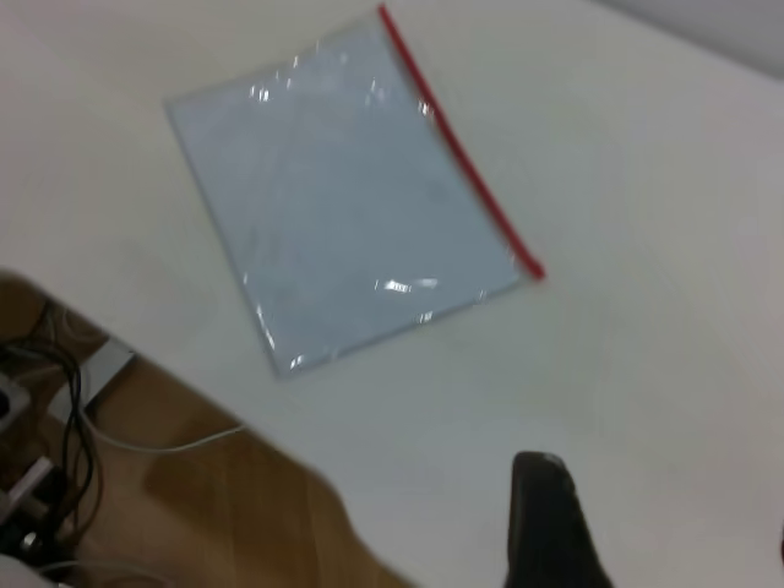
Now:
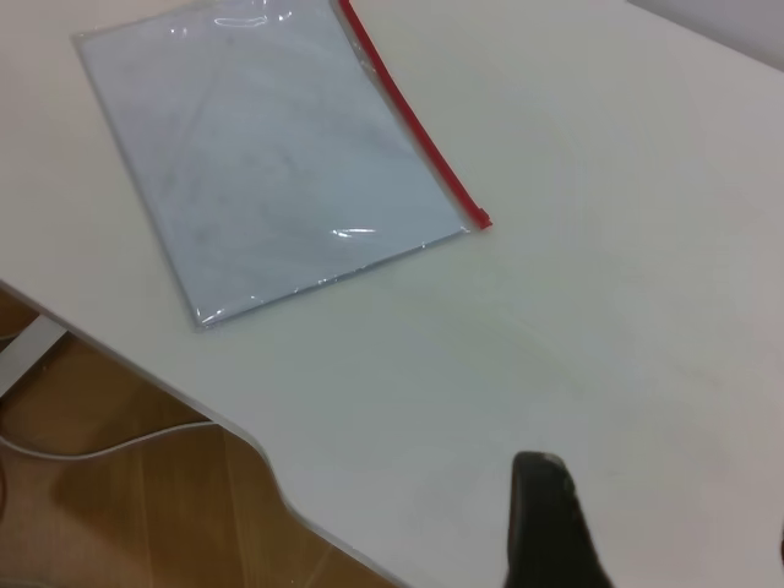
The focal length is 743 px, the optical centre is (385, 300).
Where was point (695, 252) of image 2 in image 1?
[742, 299]
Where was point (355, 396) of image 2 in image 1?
[419, 441]
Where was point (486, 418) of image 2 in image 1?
hidden
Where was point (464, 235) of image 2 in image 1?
[521, 286]
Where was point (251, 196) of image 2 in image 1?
[324, 251]
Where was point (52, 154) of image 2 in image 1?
[148, 215]
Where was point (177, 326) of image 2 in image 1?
[261, 375]
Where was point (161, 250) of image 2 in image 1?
[245, 304]
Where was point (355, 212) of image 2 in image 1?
[418, 264]
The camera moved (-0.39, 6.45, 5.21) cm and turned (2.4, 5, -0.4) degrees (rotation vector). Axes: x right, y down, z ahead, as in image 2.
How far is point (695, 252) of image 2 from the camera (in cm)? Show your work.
Match in image 1: (742, 299)
Lens distortion: small
Corrected for the turn = (742, 299) rotated by (-2.4, -5, 0.4) degrees = (665, 332)
Parallax in y = 332 - 252 = 80 px
Pixels from centre = 332 - 300 = 32 px
Depth = (focal length * move down - pixels from centre * move ahead) / parallax = (743 * 6.45 - 32 * 5.21) / 80 = (4792.35 - 166.72) / 80 = 4625.63 / 80 = 57.8 cm
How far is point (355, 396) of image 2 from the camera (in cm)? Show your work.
Match in image 1: (419, 441)
Lens distortion: small
Corrected for the turn = (419, 441) rotated by (-2.4, -5, 0.4) degrees = (353, 474)
Parallax in y = 474 - 396 = 78 px
Pixels from centre = 474 - 300 = 174 px
Depth = (focal length * move down - pixels from centre * move ahead) / parallax = (743 * 6.45 - 174 * 5.21) / 78 = (4792.35 - 906.54) / 78 = 3885.81 / 78 = 49.8 cm
